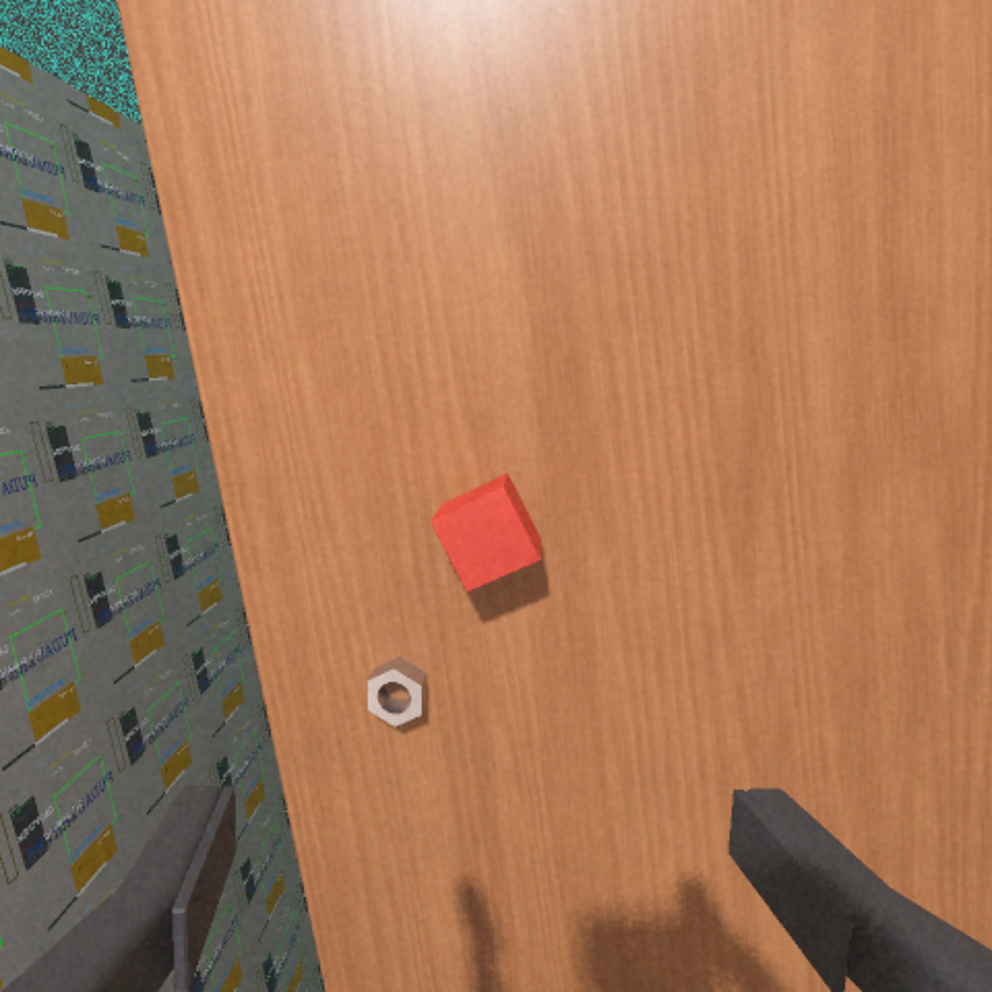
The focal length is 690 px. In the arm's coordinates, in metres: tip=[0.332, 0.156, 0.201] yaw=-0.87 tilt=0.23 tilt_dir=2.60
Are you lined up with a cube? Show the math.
Cube: pixel (488, 534)
Spot straight below the gripper: (517, 552)
Gap right in the picture ≈ -0.015 m
Gap up in the picture ≈ 0.009 m
Picture right, in the arm's axes = (cos(yaw), sin(yaw)) = (cos(-0.87), sin(-0.87)) = (0.645, -0.764)
Picture up, in the arm's axes = (-sin(yaw), cos(yaw)) = (0.764, 0.645)
Move = gap right · picture right + gap up · picture up = -0.015 · (0.645, -0.764) + 0.009 · (0.764, 0.645) = (-0.003, 0.017) m
New position = tip + move = (0.332, 0.156) + (-0.003, 0.017) = (0.329, 0.173) m
Distance to move = √((-0.003)² + 0.017²) = 0.017 m
Lined up (within 0.02 m)? 0.017 < 0.02, so yes
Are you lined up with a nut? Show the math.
Nut: pixel (387, 701)
Spot straight below the gripper: (517, 552)
Gap right in the picture ≈ -0.072 m
Gap up in the picture ≈ -0.109 m
Picture right, in the arm's axes = (cos(yaw), sin(yaw)) = (cos(-0.87), sin(-0.87)) = (0.645, -0.764)
Picture up, in the arm's axes = (-sin(yaw), cos(yaw)) = (0.764, 0.645)
Move = gap right · picture right + gap up · picture up = -0.072 · (0.645, -0.764) + (-0.109) · (0.764, 0.645) = (-0.130, -0.015) m
New position = tip + move = (0.332, 0.156) + (-0.130, -0.015) = (0.202, 0.141) m
Distance to move = √((-0.130)² + (-0.015)²) = 0.131 m
Lined up (within 0.02 m)? 0.131 ≥ 0.02, so no
